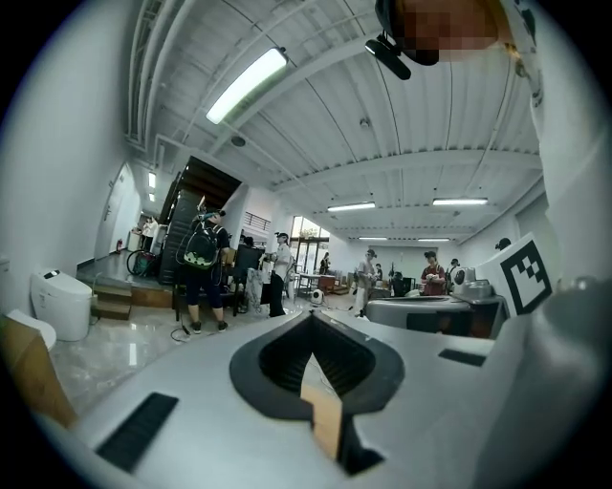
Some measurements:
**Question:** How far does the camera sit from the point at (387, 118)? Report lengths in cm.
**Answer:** 128.2

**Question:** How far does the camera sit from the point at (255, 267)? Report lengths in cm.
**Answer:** 323.0

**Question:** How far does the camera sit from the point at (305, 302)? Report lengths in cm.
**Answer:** 389.5

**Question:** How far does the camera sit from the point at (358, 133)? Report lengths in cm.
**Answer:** 161.5

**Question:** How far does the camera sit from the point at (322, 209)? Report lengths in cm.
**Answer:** 442.5

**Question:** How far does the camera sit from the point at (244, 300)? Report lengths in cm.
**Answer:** 258.1

